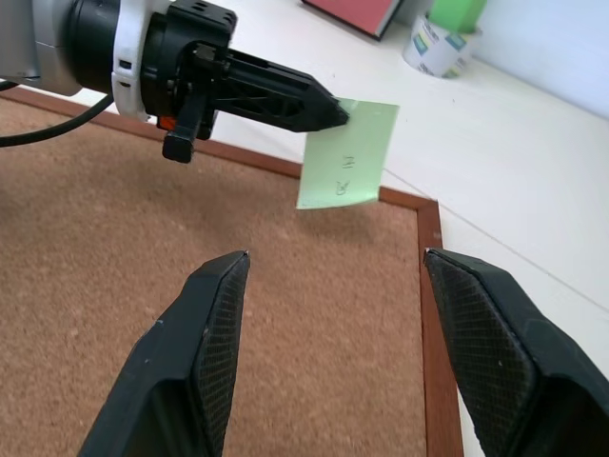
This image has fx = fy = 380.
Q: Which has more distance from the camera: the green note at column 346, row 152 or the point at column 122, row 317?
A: The green note at column 346, row 152 is the more distant one.
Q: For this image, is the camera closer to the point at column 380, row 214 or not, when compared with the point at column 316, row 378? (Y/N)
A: N
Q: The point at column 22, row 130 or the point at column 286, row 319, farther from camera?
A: The point at column 22, row 130 is further.
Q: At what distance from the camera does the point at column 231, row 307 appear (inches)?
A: The depth is 3.2 inches.
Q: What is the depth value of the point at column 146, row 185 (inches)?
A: Close to 10.0 inches.
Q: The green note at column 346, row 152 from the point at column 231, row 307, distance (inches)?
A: About 6.6 inches apart.
